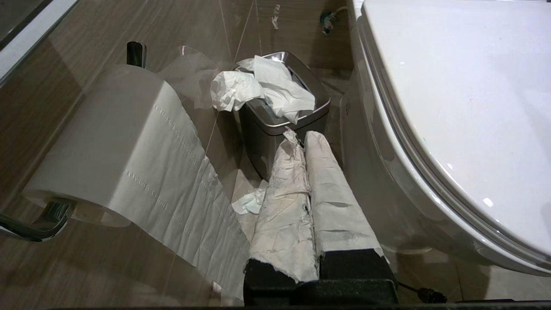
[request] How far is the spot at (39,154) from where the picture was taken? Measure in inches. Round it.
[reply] 8
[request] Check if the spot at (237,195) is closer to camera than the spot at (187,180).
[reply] no
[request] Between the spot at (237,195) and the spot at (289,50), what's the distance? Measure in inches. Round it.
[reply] 24
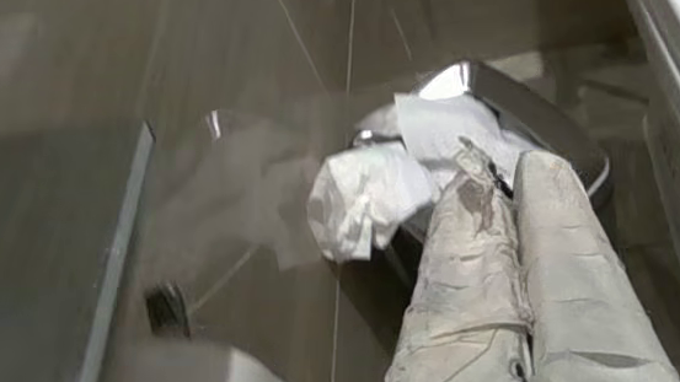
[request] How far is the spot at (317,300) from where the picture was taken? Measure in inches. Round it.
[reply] 26
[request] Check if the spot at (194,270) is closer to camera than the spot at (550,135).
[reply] yes
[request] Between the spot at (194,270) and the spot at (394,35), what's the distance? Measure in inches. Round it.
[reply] 30
